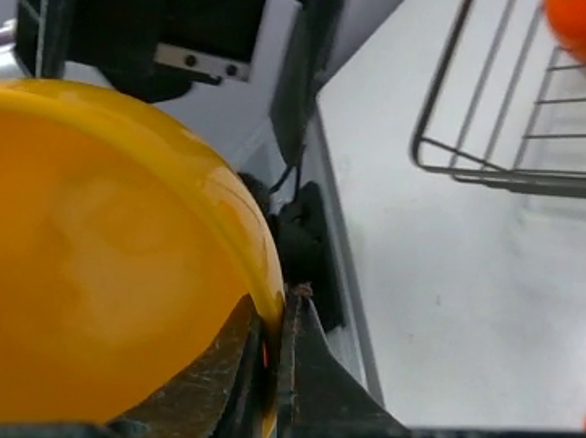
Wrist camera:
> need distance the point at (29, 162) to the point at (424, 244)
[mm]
462 millimetres
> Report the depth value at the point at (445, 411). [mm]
496 millimetres
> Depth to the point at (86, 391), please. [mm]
178 millimetres
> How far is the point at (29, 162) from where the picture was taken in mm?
164 millimetres
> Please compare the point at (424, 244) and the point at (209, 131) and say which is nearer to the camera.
the point at (424, 244)
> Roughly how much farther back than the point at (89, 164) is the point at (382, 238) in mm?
466 millimetres
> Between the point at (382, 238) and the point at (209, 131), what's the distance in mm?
400 millimetres
